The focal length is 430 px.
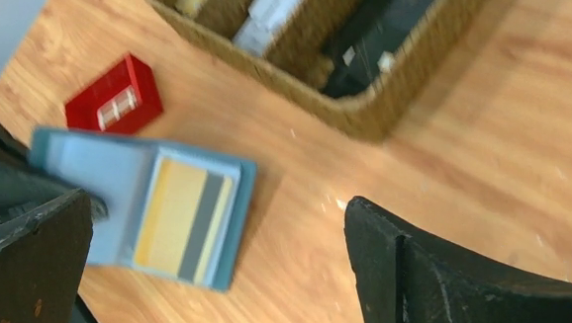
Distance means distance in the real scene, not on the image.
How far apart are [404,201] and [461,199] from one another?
0.112ft

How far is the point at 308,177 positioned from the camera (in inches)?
12.77

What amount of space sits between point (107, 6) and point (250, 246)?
0.359 m

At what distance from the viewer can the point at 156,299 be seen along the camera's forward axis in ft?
1.146

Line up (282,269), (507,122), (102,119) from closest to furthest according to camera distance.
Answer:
(507,122), (282,269), (102,119)

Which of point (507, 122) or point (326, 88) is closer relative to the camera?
point (507, 122)

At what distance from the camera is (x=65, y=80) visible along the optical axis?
0.486 metres

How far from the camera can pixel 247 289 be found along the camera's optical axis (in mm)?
319

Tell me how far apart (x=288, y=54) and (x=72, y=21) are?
0.358 meters

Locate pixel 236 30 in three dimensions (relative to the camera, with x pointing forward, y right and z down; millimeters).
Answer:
(370, -45, -116)

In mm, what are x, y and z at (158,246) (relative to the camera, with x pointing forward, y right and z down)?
(306, -94, 63)

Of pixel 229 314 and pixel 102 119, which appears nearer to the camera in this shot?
pixel 229 314

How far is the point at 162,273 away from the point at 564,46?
0.307 meters

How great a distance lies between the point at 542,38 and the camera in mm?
287

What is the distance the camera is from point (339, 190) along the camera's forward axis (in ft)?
1.024

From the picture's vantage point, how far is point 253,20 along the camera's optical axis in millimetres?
364

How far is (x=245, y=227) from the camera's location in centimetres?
33.4

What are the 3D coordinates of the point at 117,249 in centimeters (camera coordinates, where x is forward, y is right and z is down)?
(29.7, -12.2, 6.4)

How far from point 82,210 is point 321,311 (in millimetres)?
204

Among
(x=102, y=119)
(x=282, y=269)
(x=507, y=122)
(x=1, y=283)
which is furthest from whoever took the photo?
(x=102, y=119)

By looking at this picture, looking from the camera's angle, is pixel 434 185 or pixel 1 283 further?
pixel 434 185

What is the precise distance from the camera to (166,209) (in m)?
0.302

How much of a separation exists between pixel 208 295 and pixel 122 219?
3.68 inches
